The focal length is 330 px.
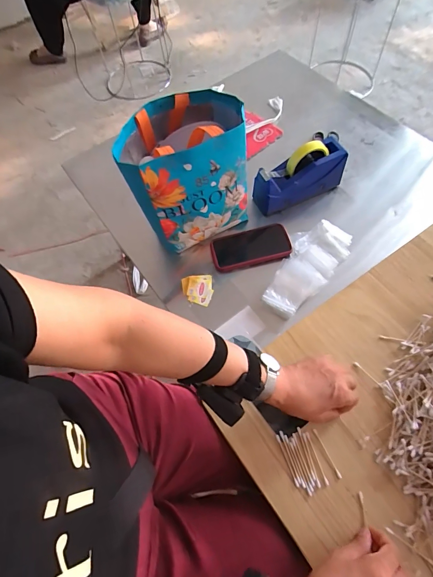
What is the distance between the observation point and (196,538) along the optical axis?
0.447 metres

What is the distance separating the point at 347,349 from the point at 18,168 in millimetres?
1730

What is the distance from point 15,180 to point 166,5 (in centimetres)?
153.4

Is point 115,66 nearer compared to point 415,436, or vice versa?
point 415,436

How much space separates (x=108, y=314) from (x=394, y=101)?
2036 millimetres

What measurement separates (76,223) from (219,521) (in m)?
1.276

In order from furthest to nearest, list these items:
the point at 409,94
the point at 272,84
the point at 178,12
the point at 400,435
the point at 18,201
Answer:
the point at 178,12, the point at 409,94, the point at 18,201, the point at 272,84, the point at 400,435

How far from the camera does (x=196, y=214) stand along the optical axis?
0.669 m

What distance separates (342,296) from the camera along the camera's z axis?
611mm

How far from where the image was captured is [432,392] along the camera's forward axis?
19.36 inches

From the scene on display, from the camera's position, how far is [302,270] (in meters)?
0.684

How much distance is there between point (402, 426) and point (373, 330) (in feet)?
0.519

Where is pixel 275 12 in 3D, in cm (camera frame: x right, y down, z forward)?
(38.7, -181.6, 217.2)

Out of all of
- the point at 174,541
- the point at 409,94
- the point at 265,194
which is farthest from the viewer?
the point at 409,94

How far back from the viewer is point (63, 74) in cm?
196.8

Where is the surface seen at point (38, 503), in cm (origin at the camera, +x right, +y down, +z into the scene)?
(-11.1, 13.4, 20.6)

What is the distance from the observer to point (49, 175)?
61.49 inches

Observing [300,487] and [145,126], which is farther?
[145,126]

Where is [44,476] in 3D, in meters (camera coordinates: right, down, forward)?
(-0.112, 0.123, 0.216)

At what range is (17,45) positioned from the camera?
2.130m

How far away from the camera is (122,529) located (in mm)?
326

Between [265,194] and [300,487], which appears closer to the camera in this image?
[300,487]

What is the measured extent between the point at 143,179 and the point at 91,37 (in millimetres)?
2269
